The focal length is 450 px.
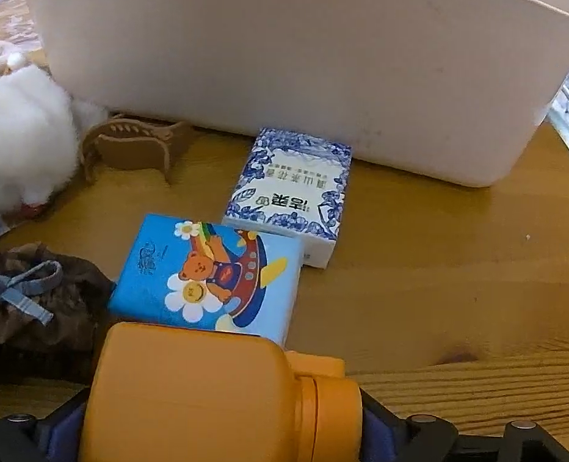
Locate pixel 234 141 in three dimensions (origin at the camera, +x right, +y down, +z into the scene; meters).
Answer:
(-0.026, -0.049, 0.244)

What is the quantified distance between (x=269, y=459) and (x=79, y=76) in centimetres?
21.8

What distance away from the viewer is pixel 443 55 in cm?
17.1

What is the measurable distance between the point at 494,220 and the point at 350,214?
0.084 metres

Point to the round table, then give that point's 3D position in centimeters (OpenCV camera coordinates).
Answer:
[502, 320], at (10.1, 3.8, 19.1)

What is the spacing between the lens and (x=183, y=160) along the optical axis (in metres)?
0.232

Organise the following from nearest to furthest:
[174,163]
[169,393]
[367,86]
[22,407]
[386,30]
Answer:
[169,393] < [22,407] < [386,30] < [367,86] < [174,163]

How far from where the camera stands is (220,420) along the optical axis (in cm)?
9.9

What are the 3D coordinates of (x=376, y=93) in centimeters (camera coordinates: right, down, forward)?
(4.2, -6.1, 19.5)

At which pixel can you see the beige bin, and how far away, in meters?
(288, 64), 0.192 meters

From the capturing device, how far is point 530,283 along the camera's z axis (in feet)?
0.679

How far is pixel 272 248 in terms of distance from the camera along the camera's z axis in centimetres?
17.3

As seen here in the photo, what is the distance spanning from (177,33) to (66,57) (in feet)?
0.237

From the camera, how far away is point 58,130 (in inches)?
7.73

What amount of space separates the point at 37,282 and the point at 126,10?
0.418 ft

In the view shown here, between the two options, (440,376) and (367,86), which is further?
(367,86)

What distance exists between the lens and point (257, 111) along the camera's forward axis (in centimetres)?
22.0

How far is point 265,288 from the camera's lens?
16.2 centimetres

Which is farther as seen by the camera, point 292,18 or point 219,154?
point 219,154
